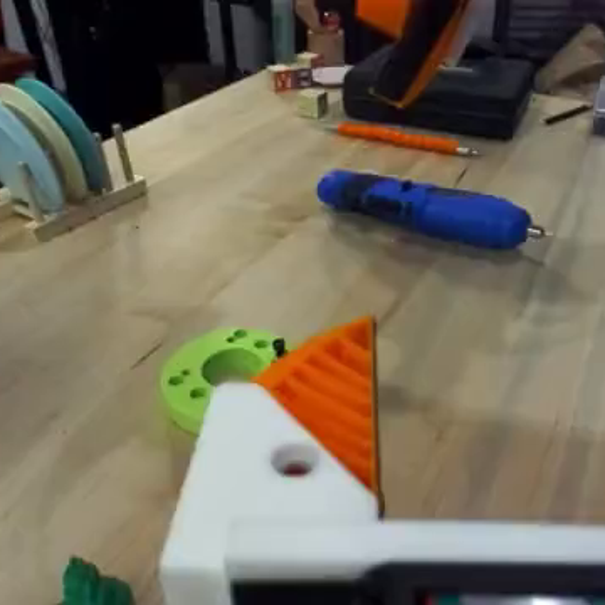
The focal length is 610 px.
In the actual world, the screwdriver at [476, 219] is how far from the black case at [473, 99]?

Estimated: 28.4 centimetres.

Could you tell me the width of the screwdriver at [476, 219]?

4.4 centimetres

What's the span of the screwdriver at [476, 219] along its longest direction?

Somewhere around 22.5 centimetres.

What's the distance from my viewpoint to the black case?

Maybe 75.4 centimetres.

